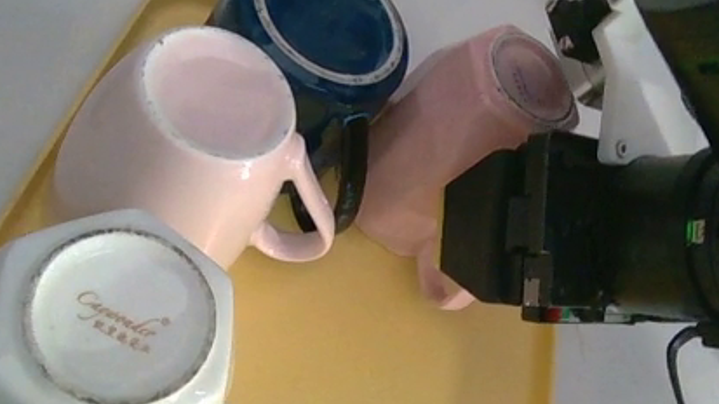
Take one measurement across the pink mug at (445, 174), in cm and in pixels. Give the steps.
Physical size: about 12.6 cm
Edges: (399, 254), (527, 36)
Apparent size = sqrt((527 - 399)^2 + (254 - 36)^2) = 253 px
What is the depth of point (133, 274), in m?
0.177
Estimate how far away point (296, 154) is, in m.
0.247
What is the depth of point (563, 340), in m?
0.404
